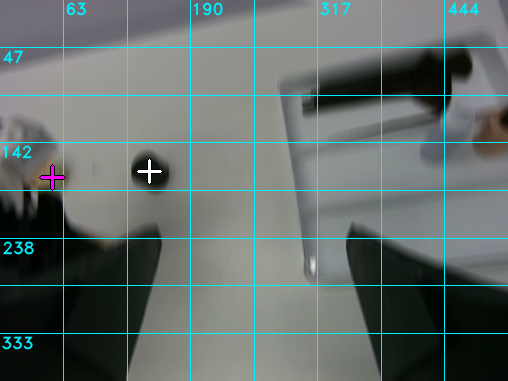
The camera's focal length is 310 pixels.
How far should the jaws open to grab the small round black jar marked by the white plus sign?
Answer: About 54 mm, judging by the image.
